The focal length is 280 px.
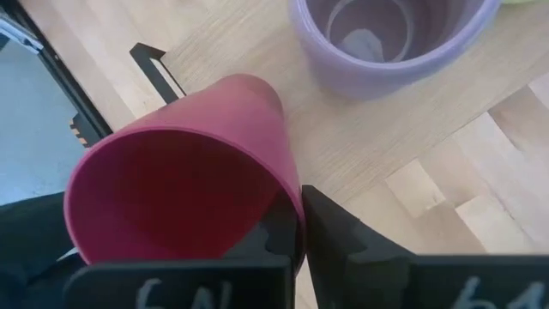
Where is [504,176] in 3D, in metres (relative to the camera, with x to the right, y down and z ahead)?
(0.279, 0.026, 0.332)

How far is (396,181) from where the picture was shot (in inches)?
14.19

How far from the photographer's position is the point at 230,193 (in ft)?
0.530

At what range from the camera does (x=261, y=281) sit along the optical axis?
35 mm

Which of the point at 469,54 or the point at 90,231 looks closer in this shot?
the point at 90,231

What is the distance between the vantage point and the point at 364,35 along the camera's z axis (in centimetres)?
21.6

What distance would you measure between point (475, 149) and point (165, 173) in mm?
357

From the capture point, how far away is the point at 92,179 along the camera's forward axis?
0.097m

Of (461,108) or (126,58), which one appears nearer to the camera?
(461,108)

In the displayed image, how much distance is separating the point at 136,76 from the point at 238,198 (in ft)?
1.163

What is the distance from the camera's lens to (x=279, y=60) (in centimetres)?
23.1

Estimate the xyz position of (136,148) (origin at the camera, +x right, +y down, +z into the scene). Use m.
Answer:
(-0.058, -0.002, 0.119)

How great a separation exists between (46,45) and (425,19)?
1.796ft

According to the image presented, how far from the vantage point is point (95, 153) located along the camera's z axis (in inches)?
3.38

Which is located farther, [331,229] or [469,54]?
[469,54]

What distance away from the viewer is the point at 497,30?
195 millimetres

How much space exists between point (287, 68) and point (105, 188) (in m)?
0.168

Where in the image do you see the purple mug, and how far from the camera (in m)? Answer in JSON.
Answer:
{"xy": [390, 39], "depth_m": 0.213}
